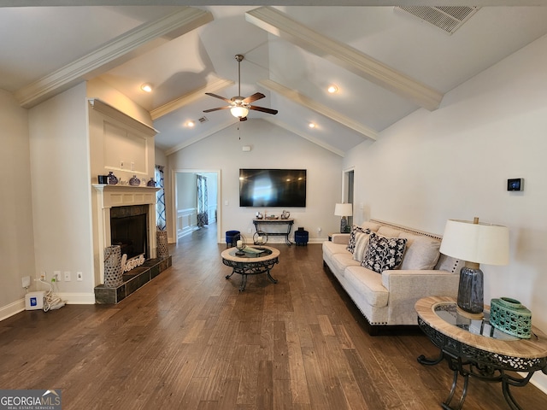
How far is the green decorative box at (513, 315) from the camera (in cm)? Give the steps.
Endpoints: (489, 317), (531, 317)
True size ≈ 26.8 cm
Size in pixels = 531 - 489 = 42 px
Focal length ≈ 240 px
Distance = focal length · true size / size in pixels = 240 · 26.8 / 42 = 153.1 cm
